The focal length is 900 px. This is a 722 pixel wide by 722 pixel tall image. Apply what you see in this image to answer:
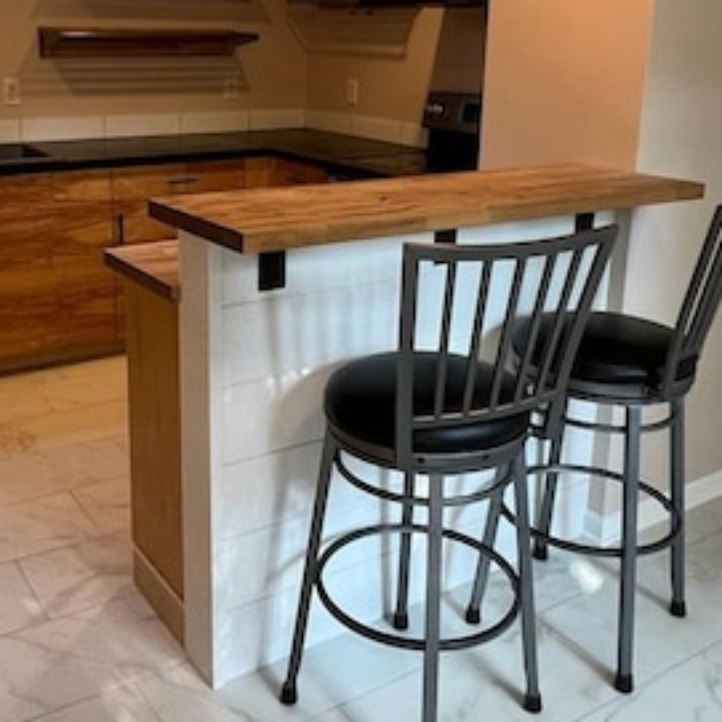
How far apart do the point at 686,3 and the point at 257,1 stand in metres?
2.78

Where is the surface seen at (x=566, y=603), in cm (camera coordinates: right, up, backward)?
(53, -62, -256)

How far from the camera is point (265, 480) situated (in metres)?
2.07

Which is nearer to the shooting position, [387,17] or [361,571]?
[361,571]

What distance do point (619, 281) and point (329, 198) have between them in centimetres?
105

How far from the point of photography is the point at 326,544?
2.26 meters

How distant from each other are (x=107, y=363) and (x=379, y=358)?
2.31 metres

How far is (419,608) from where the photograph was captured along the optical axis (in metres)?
2.45

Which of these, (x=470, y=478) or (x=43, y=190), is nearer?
(x=470, y=478)

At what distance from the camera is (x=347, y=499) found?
2261mm

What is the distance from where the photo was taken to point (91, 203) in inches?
146

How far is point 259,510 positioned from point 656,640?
107 centimetres

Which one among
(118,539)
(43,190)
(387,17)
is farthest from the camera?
(387,17)

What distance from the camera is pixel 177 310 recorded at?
1994 mm

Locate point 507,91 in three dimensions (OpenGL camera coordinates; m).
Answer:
(0.45, 0.84, -2.71)

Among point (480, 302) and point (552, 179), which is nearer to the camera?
point (480, 302)

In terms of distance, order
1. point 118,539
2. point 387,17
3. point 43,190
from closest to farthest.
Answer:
point 118,539 → point 43,190 → point 387,17

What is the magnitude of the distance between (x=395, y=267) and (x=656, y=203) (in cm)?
75

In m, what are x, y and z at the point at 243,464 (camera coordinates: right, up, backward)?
(-0.27, -0.22, -2.02)

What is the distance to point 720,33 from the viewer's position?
8.14ft

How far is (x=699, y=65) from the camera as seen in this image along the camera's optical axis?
8.09 ft

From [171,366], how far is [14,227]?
187 centimetres

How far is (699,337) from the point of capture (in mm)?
2160
